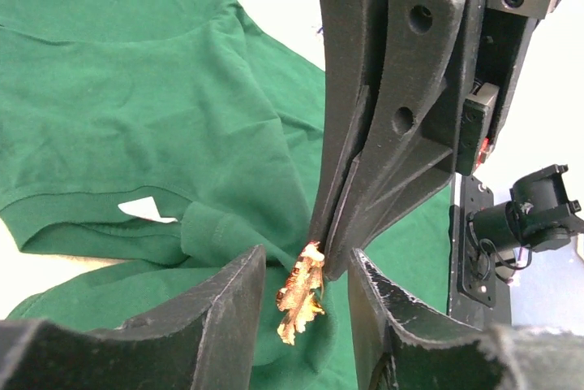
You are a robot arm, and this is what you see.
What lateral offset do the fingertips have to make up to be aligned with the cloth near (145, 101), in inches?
5.7 inches left or so.
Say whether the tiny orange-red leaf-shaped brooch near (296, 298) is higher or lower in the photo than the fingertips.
In the photo, the tiny orange-red leaf-shaped brooch near (296, 298) appears lower than the fingertips.
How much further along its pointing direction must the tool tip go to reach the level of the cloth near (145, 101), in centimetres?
The cloth near (145, 101) is 17.6 centimetres ahead.
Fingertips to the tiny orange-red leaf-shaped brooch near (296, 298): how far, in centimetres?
Around 1.8 centimetres, I'd say.
